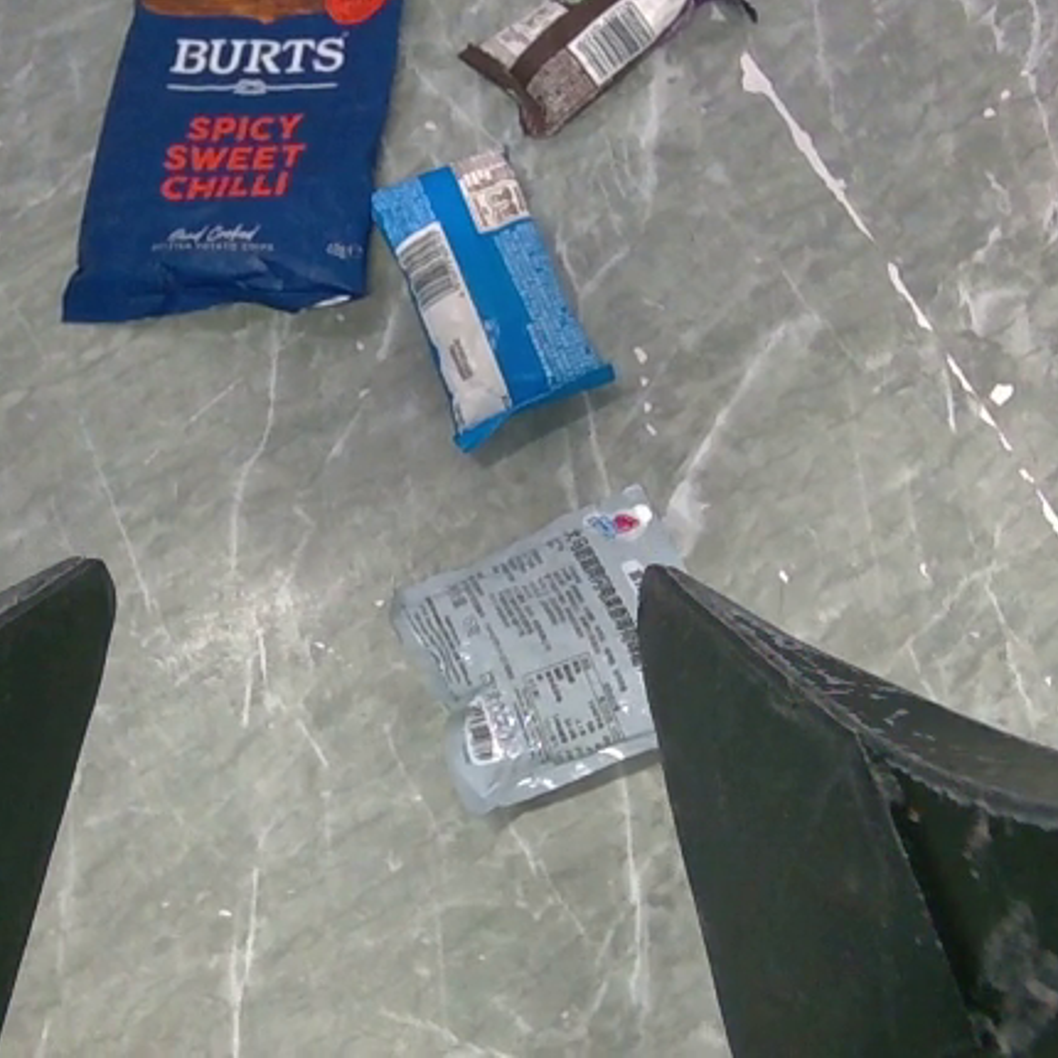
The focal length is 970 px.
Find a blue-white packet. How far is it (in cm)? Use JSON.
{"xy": [513, 350], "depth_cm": 35.9}
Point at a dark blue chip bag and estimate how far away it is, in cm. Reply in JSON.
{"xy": [249, 99], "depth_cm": 42.0}
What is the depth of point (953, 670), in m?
0.320
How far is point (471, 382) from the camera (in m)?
0.361
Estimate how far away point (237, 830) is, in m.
0.339
